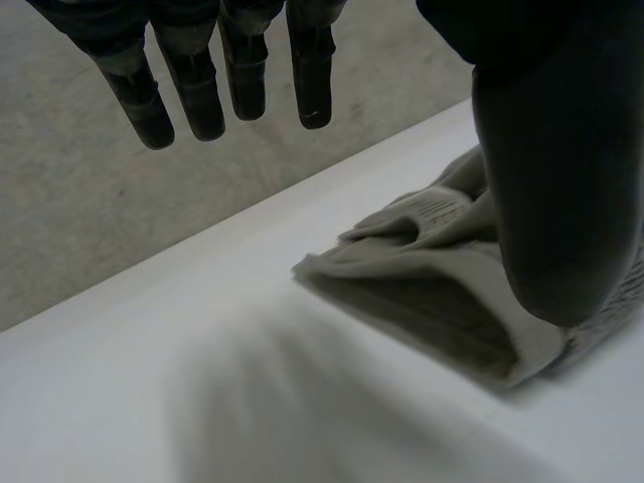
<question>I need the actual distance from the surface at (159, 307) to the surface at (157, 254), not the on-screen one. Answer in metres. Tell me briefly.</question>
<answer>About 0.183 meters.</answer>
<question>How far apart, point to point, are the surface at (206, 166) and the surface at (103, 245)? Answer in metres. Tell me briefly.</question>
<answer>~0.187 meters</answer>
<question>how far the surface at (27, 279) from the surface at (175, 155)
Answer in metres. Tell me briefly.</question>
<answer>About 0.258 meters, straight-line.</answer>
